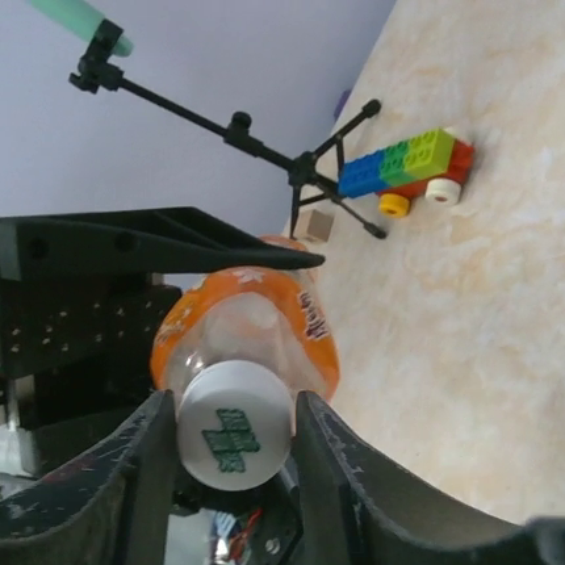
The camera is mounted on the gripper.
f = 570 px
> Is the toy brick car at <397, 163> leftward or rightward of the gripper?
Right
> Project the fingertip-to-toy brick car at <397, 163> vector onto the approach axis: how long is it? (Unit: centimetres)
33.5cm
